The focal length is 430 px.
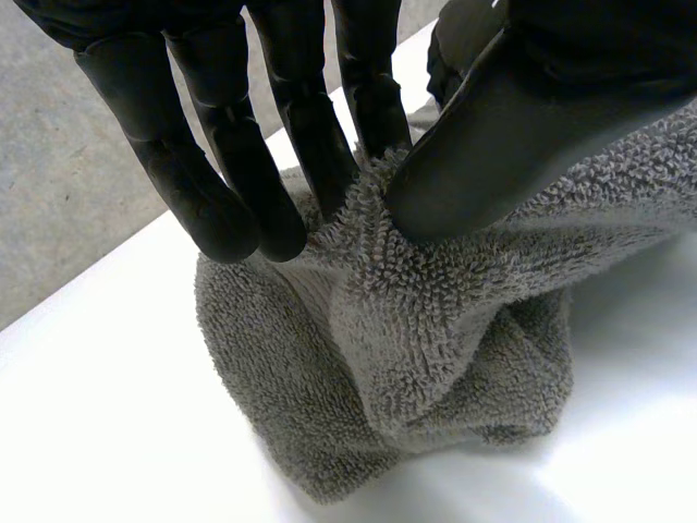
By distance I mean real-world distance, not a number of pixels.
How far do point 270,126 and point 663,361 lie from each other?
70.6cm

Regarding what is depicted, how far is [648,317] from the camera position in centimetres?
25.1

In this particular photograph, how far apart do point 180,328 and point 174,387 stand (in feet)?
0.262

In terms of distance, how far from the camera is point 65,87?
23.41 inches

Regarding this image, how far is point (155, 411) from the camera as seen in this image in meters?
0.370

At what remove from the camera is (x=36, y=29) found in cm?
56.3

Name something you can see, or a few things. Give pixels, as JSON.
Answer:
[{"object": "towel", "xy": [415, 360]}]

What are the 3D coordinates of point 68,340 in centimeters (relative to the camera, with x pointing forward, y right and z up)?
(52.4, -34.8, -9.3)

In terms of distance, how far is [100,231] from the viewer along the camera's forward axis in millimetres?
666

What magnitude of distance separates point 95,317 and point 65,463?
0.216 meters

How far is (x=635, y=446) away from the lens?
20.7cm

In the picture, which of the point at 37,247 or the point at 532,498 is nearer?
the point at 532,498

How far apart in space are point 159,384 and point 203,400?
65 millimetres

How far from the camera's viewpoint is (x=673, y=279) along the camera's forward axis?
0.863 feet

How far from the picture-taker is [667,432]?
20.7 centimetres

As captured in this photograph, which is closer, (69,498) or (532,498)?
(532,498)

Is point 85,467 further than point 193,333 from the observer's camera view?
No

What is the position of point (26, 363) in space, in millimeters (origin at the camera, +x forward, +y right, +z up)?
(524, -400, -122)
